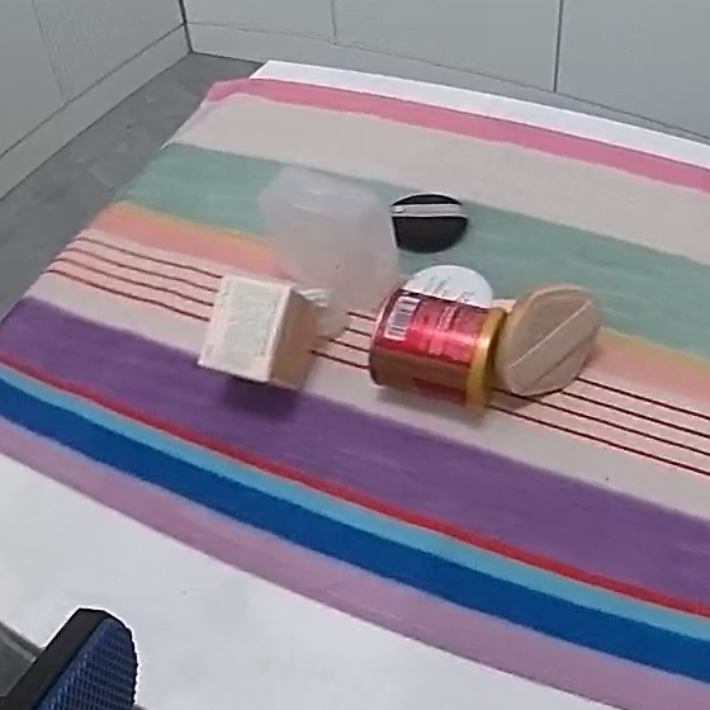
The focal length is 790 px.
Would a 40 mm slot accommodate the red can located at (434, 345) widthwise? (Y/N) N
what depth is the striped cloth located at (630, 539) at 386 mm
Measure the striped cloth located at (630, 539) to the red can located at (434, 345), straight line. 141 mm
